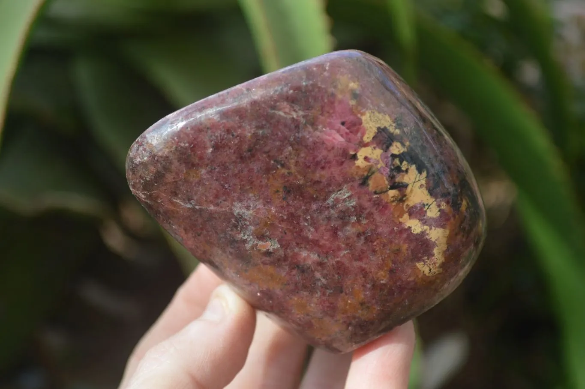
distance camera the polished rhodonite stone @ (316, 197)

Close to 19.2 cm.

Give me the width of the polished rhodonite stone @ (316, 197), please.

Around 9.4 cm, I'd say.

